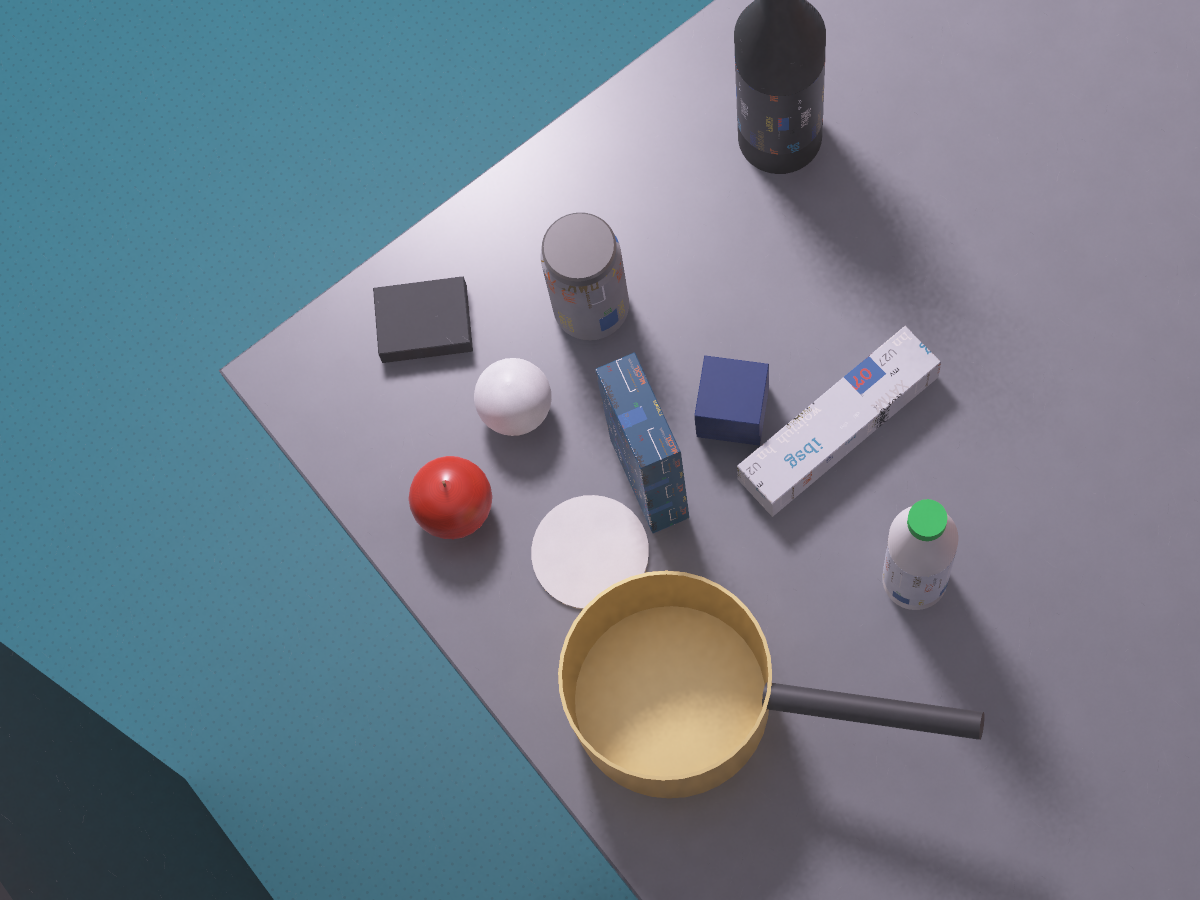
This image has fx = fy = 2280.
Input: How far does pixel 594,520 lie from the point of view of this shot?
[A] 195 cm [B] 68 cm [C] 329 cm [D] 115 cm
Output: [A] 195 cm
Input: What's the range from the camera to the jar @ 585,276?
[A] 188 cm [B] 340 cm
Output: [A] 188 cm
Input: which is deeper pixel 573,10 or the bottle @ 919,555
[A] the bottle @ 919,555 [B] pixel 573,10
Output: [B] pixel 573,10
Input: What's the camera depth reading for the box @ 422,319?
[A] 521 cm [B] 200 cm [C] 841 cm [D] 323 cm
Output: [B] 200 cm
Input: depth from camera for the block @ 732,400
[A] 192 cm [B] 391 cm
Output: [A] 192 cm
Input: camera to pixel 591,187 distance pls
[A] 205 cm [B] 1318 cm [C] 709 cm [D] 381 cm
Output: [A] 205 cm
